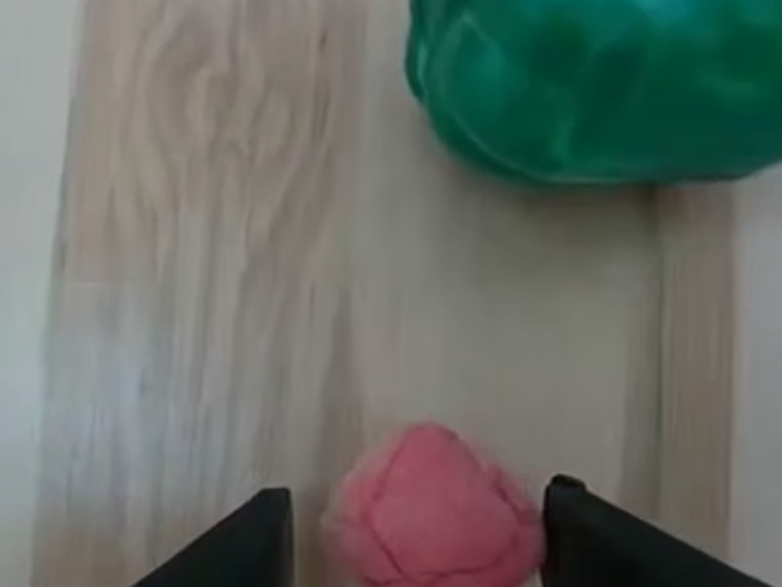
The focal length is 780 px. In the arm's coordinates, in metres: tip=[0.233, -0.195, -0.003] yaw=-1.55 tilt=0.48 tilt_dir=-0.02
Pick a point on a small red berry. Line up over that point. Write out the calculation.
Small red berry: at (434, 532)
Spot straight below the gripper: (411, 519)
Error right in the image ≈ 0.002 m
Error up in the image ≈ -0.001 m
Image right, in the arm's axes = (cos(yaw), sin(yaw)) = (cos(-1.55), sin(-1.55)) = (0.021, -1.000)
Image up, in the arm's axes = (-sin(yaw), cos(yaw)) = (1.000, 0.021)
Move = error right * image right + error up * image up = 0.002 * (0.021, -1.000) + (-0.001) * (1.000, 0.021) = (-0.001, -0.002) m
Goal = tip + move = (0.233, -0.195) + (-0.001, -0.002) = (0.232, -0.197) m
Distance to move = sqrt((-0.001)^2 + (-0.002)^2) = 0.002 m
Lined up to begin with (within 0.02 m)? 0.002 < 0.02, so yes
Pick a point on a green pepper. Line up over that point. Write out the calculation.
Green pepper: at (636, 51)
Spot straight below the gripper: (411, 519)
Error right in the image ≈ 0.021 m
Error up in the image ≈ 0.051 m
Image right, in the arm's axes = (cos(yaw), sin(yaw)) = (cos(-1.55), sin(-1.55)) = (0.021, -1.000)
Image up, in the arm's axes = (-sin(yaw), cos(yaw)) = (1.000, 0.021)
Move = error right * image right + error up * image up = 0.021 * (0.021, -1.000) + 0.051 * (1.000, 0.021) = (0.051, -0.020) m
Goal = tip + move = (0.233, -0.195) + (0.051, -0.020) = (0.284, -0.215) m
Distance to move = sqrt(0.051^2 + (-0.020)^2) = 0.055 m
Lined up to begin with (within 0.02 m)? 0.055 >= 0.02, so no
